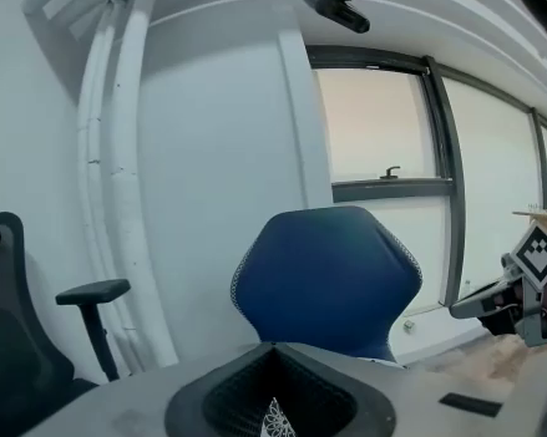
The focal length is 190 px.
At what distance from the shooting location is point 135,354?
456mm

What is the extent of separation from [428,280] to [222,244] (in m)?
1.229

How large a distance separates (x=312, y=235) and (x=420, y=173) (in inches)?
39.04

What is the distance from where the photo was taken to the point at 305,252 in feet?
1.470

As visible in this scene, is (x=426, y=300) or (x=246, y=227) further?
(x=426, y=300)

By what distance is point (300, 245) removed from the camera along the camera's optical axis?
458mm

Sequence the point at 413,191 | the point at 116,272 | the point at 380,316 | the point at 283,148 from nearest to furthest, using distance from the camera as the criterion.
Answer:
1. the point at 380,316
2. the point at 116,272
3. the point at 283,148
4. the point at 413,191

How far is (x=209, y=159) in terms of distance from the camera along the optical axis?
0.667m

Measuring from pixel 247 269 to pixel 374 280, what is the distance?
1.014 feet

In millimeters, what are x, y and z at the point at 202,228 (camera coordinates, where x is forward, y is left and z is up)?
(672, 262, -32)

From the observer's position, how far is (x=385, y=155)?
980 millimetres

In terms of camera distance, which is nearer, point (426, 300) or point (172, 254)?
point (172, 254)

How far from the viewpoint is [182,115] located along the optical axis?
0.664m

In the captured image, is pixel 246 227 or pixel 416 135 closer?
pixel 246 227

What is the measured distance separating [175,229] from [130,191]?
0.772ft

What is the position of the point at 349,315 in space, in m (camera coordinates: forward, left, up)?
(0.395, -0.186, -0.228)

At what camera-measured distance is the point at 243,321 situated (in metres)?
0.675

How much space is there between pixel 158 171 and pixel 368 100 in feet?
3.729

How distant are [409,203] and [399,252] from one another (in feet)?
2.431

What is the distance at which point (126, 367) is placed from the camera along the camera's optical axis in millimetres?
460

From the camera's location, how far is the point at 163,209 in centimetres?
67.1

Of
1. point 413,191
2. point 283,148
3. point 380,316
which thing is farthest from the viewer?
point 413,191

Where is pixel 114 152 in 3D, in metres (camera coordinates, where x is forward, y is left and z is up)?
(0.454, 0.461, 0.213)
